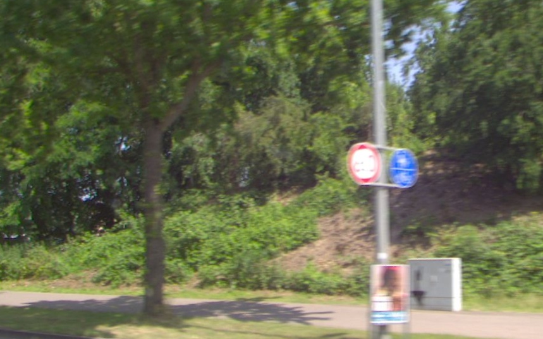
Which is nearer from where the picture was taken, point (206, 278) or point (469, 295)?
point (469, 295)

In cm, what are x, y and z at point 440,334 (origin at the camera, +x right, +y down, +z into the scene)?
(285, 265, 1002)

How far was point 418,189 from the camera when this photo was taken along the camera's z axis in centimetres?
2214

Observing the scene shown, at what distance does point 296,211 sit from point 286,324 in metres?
11.1

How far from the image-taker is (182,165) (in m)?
29.3

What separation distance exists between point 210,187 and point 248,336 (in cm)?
1638

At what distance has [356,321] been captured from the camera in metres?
12.1

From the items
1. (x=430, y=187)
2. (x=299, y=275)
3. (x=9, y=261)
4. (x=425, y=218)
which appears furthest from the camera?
(x=9, y=261)

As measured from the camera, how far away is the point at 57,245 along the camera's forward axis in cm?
2926

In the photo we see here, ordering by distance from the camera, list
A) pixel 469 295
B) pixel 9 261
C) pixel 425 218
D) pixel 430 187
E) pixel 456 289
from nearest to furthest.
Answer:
pixel 456 289 → pixel 469 295 → pixel 425 218 → pixel 430 187 → pixel 9 261

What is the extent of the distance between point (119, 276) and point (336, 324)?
40.7 feet

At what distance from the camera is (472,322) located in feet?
37.5

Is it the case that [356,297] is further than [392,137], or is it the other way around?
[392,137]

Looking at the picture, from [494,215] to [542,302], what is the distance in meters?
5.62

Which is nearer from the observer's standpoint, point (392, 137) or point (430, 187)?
point (430, 187)

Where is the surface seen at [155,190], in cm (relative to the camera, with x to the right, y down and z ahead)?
(-225, 43, 1262)

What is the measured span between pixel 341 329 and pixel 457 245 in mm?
7657

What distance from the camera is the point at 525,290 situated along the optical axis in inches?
595

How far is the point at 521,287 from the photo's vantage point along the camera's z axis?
50.0ft

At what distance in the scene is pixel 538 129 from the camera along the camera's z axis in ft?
58.9

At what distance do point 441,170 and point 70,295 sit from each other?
13.6 meters

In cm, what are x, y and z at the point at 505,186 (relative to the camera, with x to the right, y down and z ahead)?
(749, 49, 1928)

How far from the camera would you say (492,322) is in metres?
11.2
